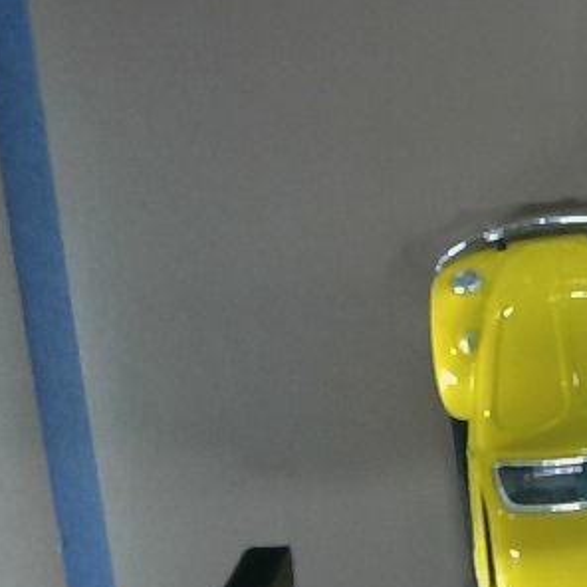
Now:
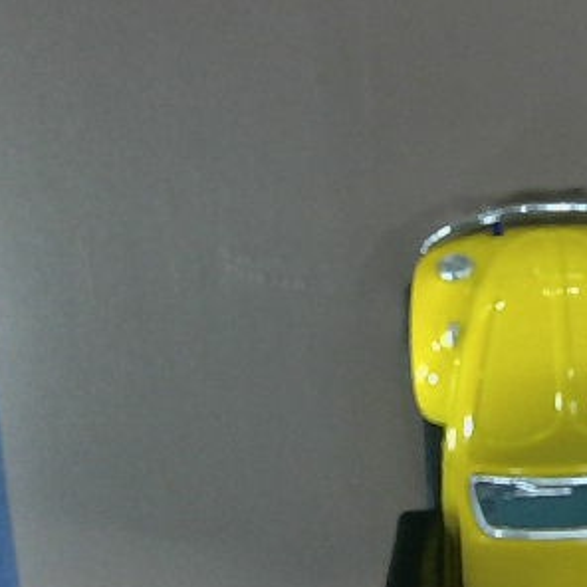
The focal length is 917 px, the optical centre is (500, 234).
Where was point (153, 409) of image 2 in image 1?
out of view
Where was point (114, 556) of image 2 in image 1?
out of view
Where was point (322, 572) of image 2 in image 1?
out of view
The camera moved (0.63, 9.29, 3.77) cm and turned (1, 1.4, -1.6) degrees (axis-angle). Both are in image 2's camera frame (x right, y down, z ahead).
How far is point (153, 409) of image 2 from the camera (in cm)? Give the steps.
Match in image 1: out of view, so can't triangulate
Depth by eye: about 16.6 cm
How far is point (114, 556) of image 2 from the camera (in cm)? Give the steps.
Match in image 1: out of view, so can't triangulate
Depth by eye: about 16.9 cm
